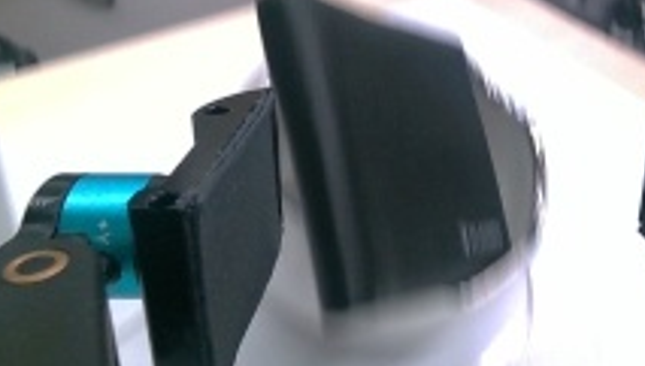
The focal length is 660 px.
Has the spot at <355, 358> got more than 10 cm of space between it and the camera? yep
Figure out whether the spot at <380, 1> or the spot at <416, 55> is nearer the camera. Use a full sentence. In the comparison between the spot at <416, 55> and the spot at <380, 1>, the closer to the camera is the spot at <416, 55>.
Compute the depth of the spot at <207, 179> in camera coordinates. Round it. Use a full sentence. The spot at <207, 179> appears at a camera distance of 8 cm.
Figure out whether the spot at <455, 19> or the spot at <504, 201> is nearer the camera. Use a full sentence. Of the spot at <504, 201> and the spot at <455, 19>, the one in front from the camera's view is the spot at <504, 201>.
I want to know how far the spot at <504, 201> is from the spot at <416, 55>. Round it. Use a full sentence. In the real scene, the spot at <504, 201> and the spot at <416, 55> are separated by 8 cm, point to point.
